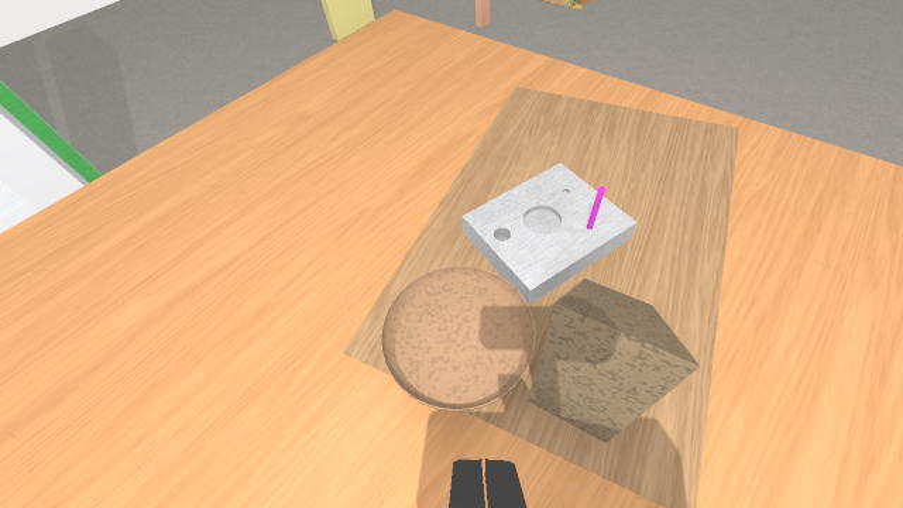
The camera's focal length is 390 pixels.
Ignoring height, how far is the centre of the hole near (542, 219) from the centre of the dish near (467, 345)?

134 mm

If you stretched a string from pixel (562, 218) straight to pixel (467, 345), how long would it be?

148 mm

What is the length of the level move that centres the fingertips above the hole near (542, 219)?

236 mm

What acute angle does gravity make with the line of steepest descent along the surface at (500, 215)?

90 degrees

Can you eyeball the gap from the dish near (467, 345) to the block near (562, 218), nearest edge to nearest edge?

6 mm

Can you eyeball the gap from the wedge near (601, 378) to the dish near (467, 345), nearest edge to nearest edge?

9 mm

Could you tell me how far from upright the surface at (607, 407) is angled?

0 degrees

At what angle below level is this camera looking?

54 degrees

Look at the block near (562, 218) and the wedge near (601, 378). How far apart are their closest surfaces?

7 mm

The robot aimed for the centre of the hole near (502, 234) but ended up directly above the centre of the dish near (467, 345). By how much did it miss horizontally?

100 mm

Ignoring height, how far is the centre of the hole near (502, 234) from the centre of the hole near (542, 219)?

42 mm

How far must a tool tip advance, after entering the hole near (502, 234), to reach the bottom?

13 mm

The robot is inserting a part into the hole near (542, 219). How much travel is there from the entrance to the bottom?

6 mm

